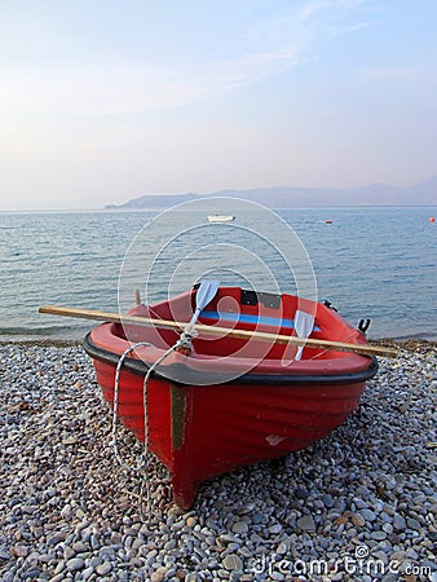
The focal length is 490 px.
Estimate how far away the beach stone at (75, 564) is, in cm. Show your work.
Opposite edges: (66, 565), (84, 565)
True span ≈ 11.0 cm
Span in pixels = 84 − 66 = 18 px
Depth = focal length × true span / span in pixels = 490 × 11.0 / 18 = 299.4 cm
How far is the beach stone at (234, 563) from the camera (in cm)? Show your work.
Opposite edges: (222, 563), (242, 563)
True span ≈ 12.4 cm
Span in pixels = 242 − 222 = 20 px
Depth = focal length × true span / span in pixels = 490 × 12.4 / 20 = 303.8 cm
